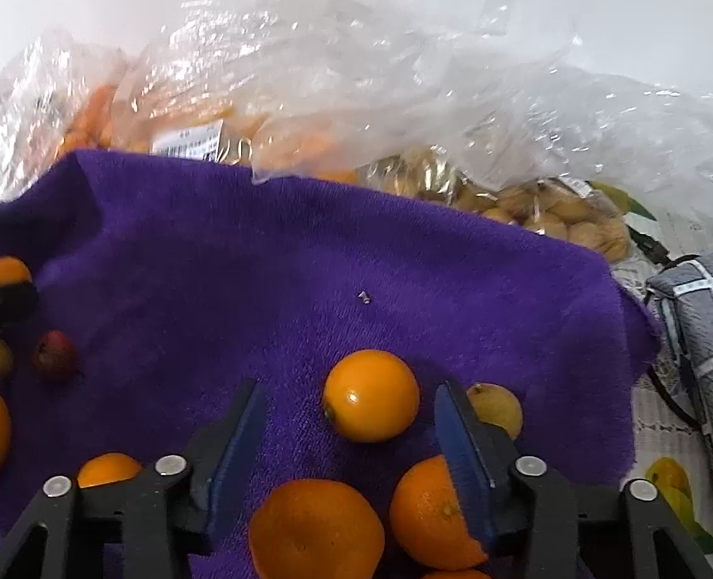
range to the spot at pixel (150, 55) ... 20.1cm.
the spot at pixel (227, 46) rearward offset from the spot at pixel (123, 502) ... 13.6cm.
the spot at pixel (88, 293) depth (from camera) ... 18.2cm.
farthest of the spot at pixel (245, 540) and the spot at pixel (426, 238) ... The spot at pixel (426, 238).
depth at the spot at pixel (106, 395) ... 14.9cm.
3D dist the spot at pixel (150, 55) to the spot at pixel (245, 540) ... 27.2cm.
